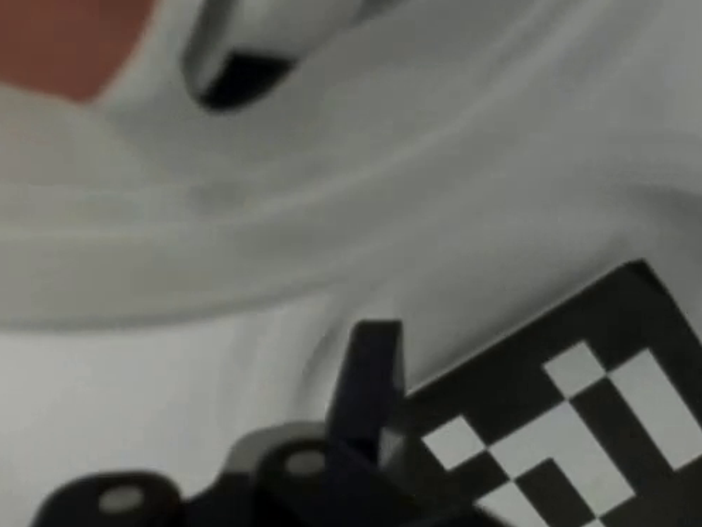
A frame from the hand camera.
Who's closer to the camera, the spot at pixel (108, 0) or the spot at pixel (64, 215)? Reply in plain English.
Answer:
The spot at pixel (108, 0).
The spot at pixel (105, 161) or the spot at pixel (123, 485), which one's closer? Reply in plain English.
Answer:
That's the spot at pixel (123, 485).
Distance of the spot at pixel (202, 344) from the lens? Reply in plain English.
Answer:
It's about 170 millimeters away.
